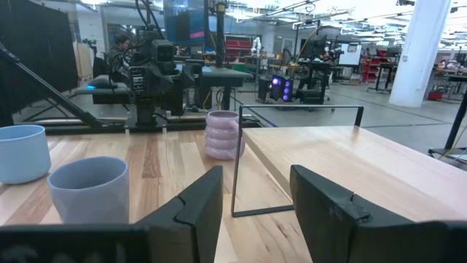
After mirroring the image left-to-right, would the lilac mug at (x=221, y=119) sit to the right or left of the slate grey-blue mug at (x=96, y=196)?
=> Left.
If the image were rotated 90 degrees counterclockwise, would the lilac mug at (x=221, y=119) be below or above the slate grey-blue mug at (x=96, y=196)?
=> Above.
